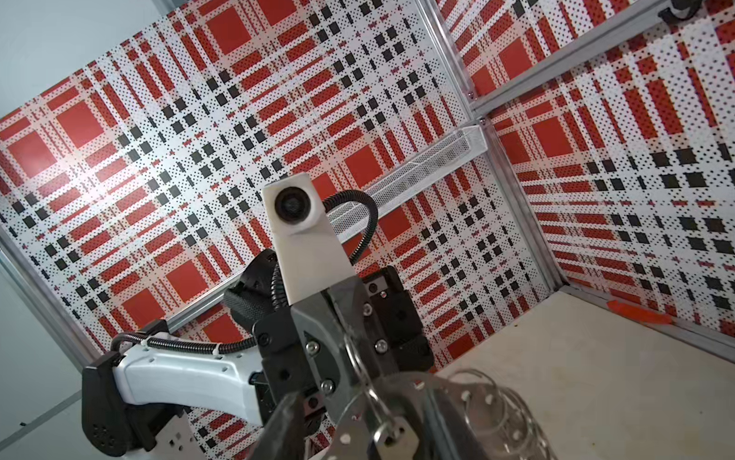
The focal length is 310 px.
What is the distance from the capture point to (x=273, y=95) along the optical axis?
2.311 ft

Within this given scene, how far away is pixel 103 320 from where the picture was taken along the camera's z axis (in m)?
0.703

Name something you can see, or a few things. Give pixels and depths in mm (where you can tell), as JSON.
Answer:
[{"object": "small split ring", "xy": [382, 430]}, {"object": "orange strip", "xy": [640, 313], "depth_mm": 585}]

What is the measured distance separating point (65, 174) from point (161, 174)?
19.4 centimetres

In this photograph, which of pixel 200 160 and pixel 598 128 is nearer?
pixel 598 128

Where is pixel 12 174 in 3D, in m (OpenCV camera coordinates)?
(-0.748, -0.108, 0.651)

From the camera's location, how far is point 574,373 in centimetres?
54.6

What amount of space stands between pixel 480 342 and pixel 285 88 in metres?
0.760

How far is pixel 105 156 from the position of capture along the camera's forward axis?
0.671 metres

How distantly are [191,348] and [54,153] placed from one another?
621mm

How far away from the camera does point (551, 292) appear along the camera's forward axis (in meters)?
0.806

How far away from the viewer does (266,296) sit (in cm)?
26.4

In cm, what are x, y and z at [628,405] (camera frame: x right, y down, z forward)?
(37.9, 24.0, 45.5)

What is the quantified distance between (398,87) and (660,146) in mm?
490

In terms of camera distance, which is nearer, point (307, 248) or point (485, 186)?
point (307, 248)

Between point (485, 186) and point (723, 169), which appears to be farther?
point (485, 186)

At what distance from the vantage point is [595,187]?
1.879ft

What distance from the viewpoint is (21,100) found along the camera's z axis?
2.153 ft
